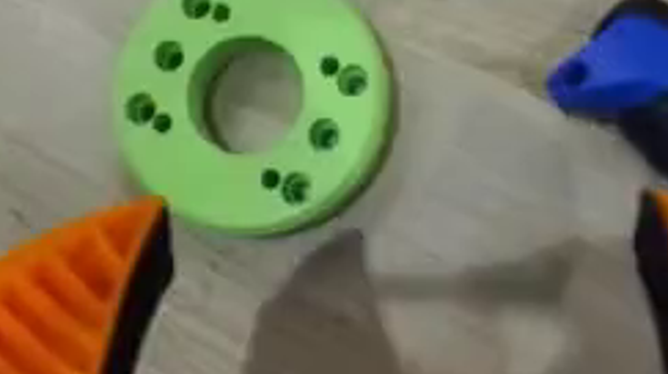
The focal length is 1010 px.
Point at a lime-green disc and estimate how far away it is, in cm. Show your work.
Pixel: (254, 4)
Edges: (115, 83), (389, 113)
Span in the image = √((389 - 115)² + (113 - 83)²) = 276 px
True span ≈ 8.9 cm
Depth = focal length × true span / span in the image = 1010 × 8.9 / 276 = 32.6 cm
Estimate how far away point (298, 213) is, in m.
0.312
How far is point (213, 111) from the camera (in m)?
0.336
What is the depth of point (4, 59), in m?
0.352
